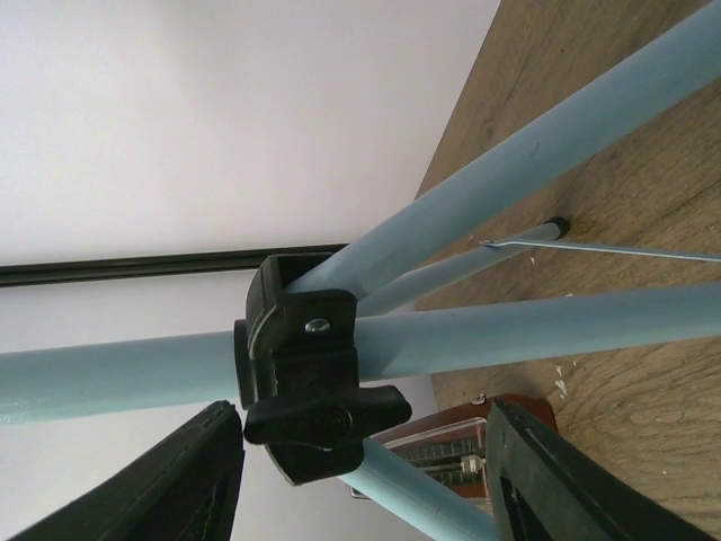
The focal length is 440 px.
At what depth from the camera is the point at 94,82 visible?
470 millimetres

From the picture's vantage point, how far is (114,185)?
621 mm

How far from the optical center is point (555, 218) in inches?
15.24

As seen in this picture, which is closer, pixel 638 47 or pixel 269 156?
pixel 638 47

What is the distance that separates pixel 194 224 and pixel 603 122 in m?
0.73

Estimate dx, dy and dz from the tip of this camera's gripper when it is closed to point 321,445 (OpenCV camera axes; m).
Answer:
(-0.010, 0.004, 0.000)

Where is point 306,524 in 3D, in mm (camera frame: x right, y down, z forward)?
(-81, 401, 687)

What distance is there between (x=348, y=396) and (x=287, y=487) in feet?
2.29

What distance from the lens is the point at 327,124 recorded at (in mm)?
583

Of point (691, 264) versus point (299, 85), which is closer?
point (691, 264)

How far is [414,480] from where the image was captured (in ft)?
0.40

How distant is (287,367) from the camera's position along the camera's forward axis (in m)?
0.11

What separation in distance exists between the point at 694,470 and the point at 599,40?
30.9 centimetres

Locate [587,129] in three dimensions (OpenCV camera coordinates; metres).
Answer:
(0.052, -0.032, 0.099)

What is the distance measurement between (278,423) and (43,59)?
20.45 inches

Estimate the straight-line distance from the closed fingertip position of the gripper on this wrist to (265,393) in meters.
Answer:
0.03

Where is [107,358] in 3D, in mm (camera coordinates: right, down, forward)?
(-65, 23, 113)

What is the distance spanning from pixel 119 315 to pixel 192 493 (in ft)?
2.70

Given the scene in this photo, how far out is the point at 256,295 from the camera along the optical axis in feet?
0.36

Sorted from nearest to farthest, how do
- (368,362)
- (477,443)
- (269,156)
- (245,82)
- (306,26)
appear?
1. (368,362)
2. (477,443)
3. (306,26)
4. (245,82)
5. (269,156)

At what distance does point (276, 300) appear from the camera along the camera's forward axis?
4.05 inches

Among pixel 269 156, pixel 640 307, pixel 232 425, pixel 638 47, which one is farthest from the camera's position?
pixel 269 156

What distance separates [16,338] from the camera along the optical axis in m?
0.74

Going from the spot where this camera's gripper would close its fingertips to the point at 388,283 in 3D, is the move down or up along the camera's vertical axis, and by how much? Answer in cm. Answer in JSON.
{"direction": "up", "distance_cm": 3.1}

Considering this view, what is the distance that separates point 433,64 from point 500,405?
51.3cm

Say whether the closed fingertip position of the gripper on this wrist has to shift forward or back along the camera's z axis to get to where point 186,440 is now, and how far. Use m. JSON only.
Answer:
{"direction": "back", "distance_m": 0.023}

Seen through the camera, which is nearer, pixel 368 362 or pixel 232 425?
pixel 232 425
